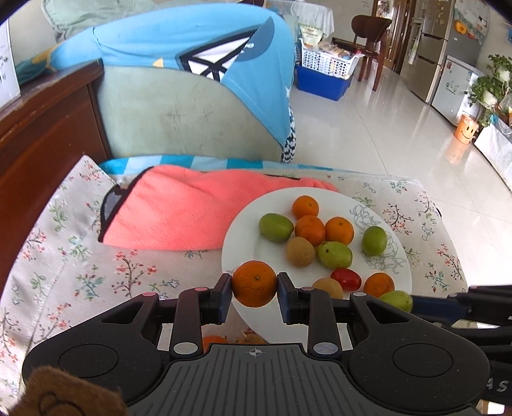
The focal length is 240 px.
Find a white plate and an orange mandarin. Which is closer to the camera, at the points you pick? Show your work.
White plate: at (243, 253), depth ≈ 23.0 cm
Orange mandarin: at (254, 283), depth ≈ 13.8 cm
Comparison: 13.8 < 23.0
Closer to the camera: orange mandarin
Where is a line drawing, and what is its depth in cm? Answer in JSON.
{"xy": [382, 259], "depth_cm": 24.2}
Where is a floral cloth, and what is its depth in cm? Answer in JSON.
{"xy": [80, 272], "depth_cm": 21.3}
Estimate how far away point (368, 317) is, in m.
0.072
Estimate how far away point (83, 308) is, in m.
0.184
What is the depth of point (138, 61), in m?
0.258
